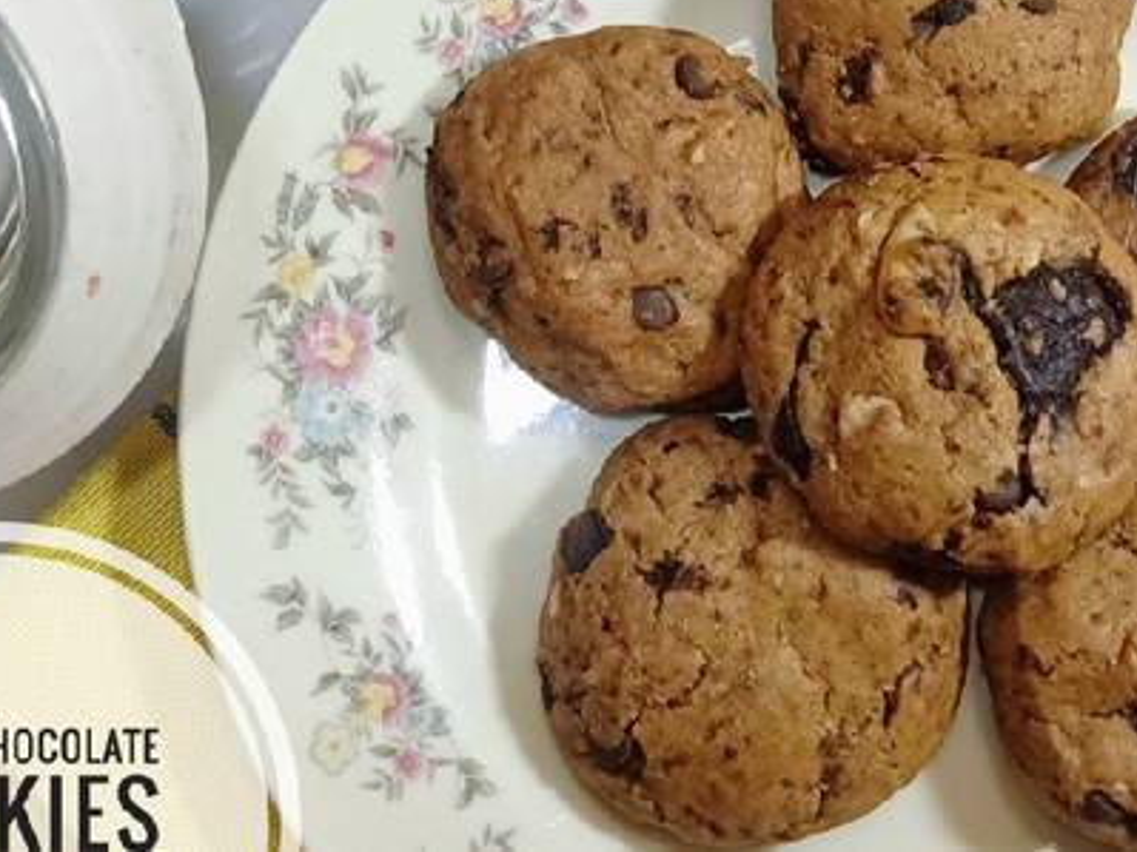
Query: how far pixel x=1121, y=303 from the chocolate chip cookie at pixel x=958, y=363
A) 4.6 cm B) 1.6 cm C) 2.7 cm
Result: C)
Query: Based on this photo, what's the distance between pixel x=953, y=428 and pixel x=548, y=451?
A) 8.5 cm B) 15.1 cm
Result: A)
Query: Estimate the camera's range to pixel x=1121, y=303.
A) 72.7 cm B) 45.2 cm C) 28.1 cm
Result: B)
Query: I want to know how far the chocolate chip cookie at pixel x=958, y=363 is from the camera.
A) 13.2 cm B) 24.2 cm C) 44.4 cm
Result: C)
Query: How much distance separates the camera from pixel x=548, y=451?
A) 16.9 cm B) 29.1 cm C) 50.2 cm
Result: C)
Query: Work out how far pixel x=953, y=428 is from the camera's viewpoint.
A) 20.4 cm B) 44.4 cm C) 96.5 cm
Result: B)
